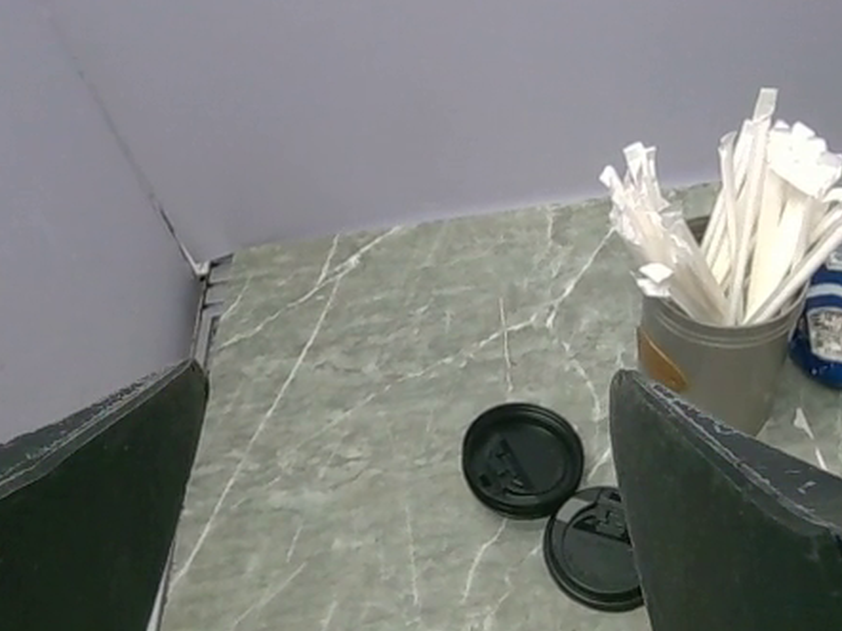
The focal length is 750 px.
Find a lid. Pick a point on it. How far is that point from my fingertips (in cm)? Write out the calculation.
Where the fingertips would meet: pixel (404, 381), depth ≈ 14.9 cm
Lid: pixel (522, 454), depth ≈ 58.0 cm
Forward = object depth - fingertip depth = 58.0 - 14.9 = 43.1 cm
Right of the fingertips ≈ 7.5 cm
Down from the fingertips ≈ 10.8 cm
Straight-line distance = √(forward² + right² + down²) = √(43.1² + 7.5² + 10.8²) = 45.1 cm
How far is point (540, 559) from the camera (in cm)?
54.4
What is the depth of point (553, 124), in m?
0.723
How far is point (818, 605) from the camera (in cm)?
6.7
